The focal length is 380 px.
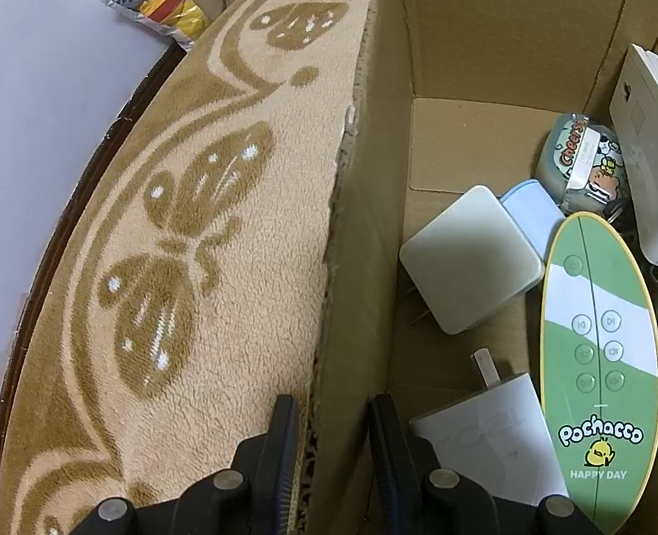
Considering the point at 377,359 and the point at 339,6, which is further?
the point at 339,6

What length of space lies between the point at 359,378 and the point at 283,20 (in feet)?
1.168

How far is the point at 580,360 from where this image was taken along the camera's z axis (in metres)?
0.126

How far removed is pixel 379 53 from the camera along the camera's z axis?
4.20 inches

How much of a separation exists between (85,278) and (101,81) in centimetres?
92.4

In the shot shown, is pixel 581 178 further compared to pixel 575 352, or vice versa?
pixel 581 178

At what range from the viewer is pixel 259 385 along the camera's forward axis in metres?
0.187

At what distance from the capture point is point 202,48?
354 millimetres

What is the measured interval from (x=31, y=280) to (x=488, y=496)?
1.158 metres

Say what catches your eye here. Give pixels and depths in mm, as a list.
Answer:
- green oval Pochacco speaker [601,362]: 120 mm
- cardboard box [337,288]: 80 mm
- white paper-like card [493,443]: 121 mm
- cartoon-printed tin [578,160]: 151 mm

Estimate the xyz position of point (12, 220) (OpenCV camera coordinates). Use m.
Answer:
(-0.820, -0.150, 0.741)

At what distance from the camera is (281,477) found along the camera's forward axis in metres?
0.076

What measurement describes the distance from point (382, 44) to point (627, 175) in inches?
4.94

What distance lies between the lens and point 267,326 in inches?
7.81

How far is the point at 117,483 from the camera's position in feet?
0.630

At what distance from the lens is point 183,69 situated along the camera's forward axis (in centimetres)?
34.6

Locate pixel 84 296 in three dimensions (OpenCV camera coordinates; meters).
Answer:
(-0.195, 0.018, 0.260)

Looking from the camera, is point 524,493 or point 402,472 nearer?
point 402,472
